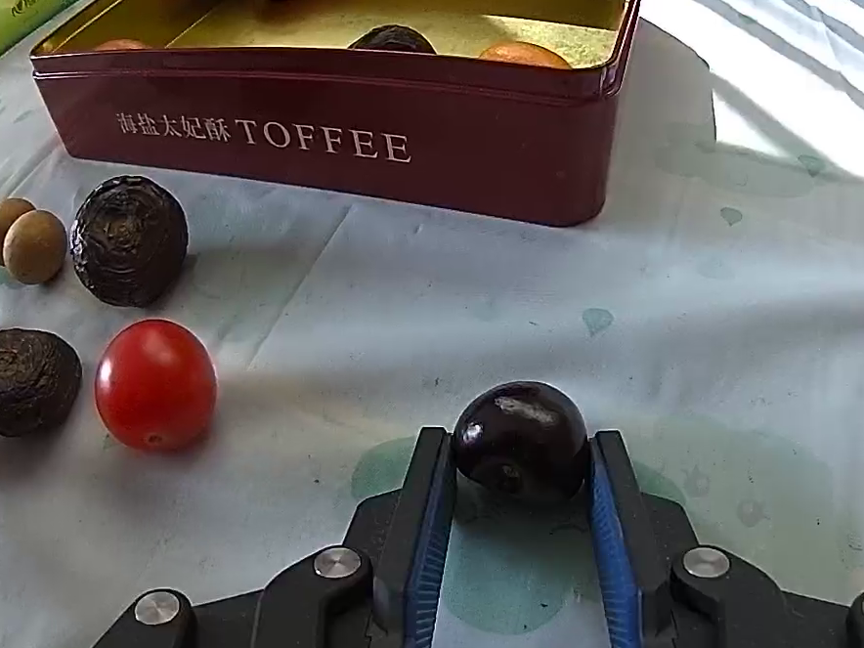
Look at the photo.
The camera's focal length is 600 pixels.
The estimated width of the dark round fruit near 519,442 is 2.6 centimetres.
The picture puts the dark round fruit near 519,442 at a depth of 11.0 centimetres.
The camera sees the red cherry tomato near 155,384 at a depth of 11.2 centimetres.
The segment joining the red cherry tomato near 155,384 and the dark round fruit near 519,442 has a length of 7.9 centimetres.
